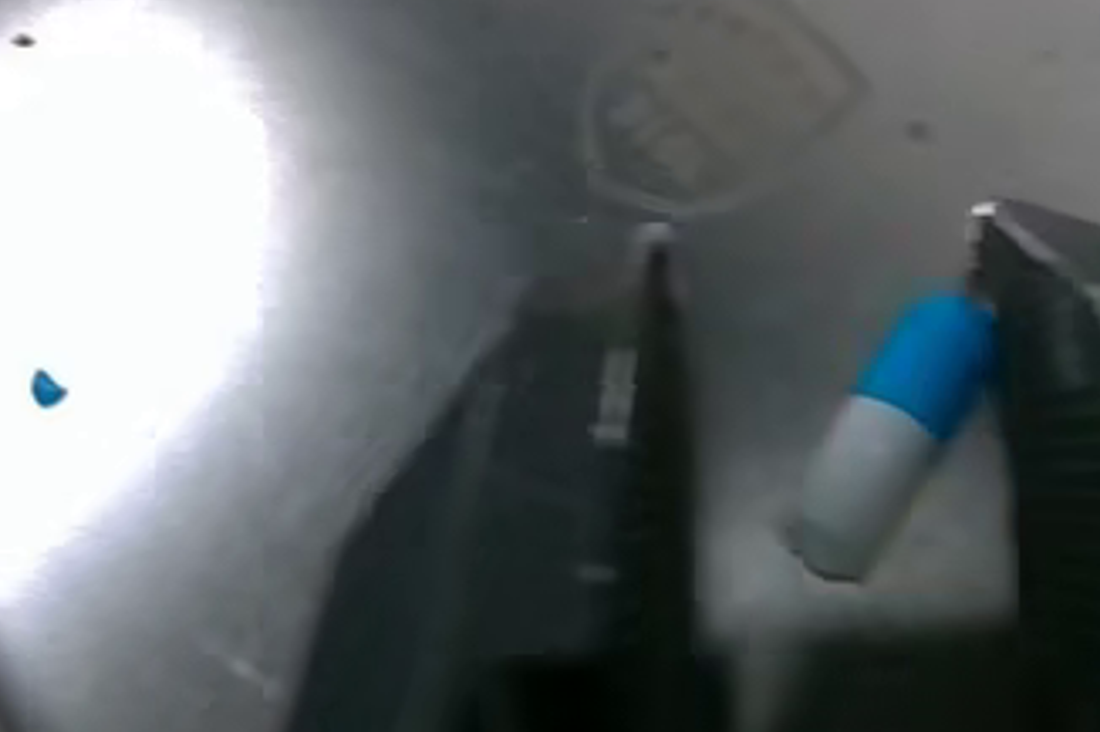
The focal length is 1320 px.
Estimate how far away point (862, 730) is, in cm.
8.8
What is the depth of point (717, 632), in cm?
9.2
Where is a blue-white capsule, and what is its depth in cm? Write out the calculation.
Position in the image: (922, 379)
Edges: (806, 566), (974, 301)
Size in the image = sqrt((974 - 806)**2 + (566 - 301)**2) = 314 px
Actual size ~ 2.3 cm
Depth = focal length * actual size / size in the image = 1320 * 2.3 / 314 = 9.7 cm
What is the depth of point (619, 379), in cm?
7.9
